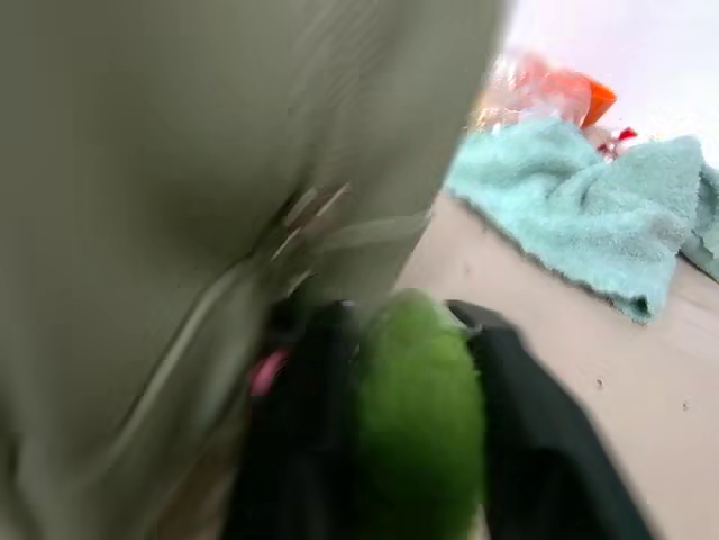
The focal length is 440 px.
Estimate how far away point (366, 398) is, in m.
0.066
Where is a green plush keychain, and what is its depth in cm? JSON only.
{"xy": [418, 411], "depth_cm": 6.3}
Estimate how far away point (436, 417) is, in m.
0.063
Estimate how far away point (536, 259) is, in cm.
27.1
